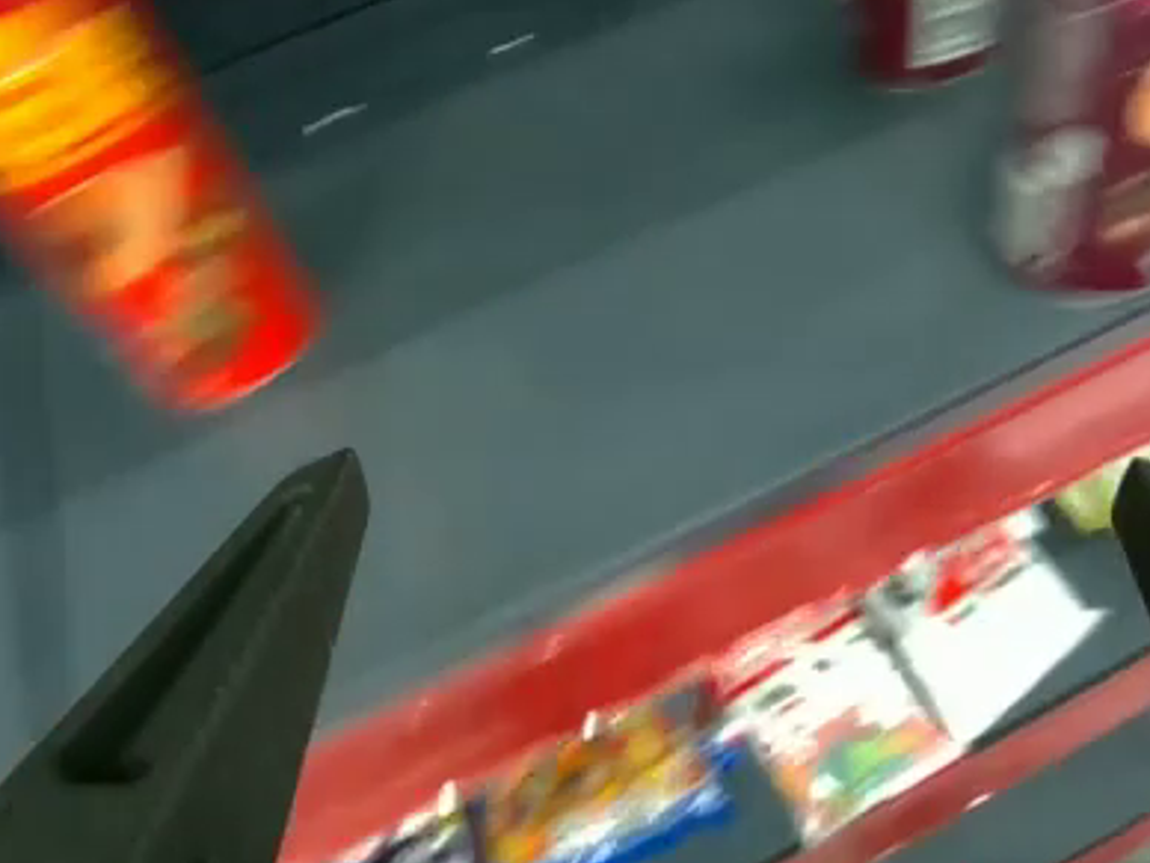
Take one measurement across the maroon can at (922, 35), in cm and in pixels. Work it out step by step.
Actual span ≈ 5.8 cm
Edges: (855, 35), (994, 35)
Span in the image = 994 - 855 = 139 px
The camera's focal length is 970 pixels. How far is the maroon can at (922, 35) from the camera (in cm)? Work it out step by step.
Distance = focal length * actual span / span in the image = 970 * 5.8 / 139 = 40.5 cm
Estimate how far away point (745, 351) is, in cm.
35.8
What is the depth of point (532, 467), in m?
0.347
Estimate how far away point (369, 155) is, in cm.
46.9
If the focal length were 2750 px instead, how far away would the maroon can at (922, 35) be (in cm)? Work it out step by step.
Distance = focal length * actual span / span in the image = 2750 * 5.8 / 139 = 114.7 cm
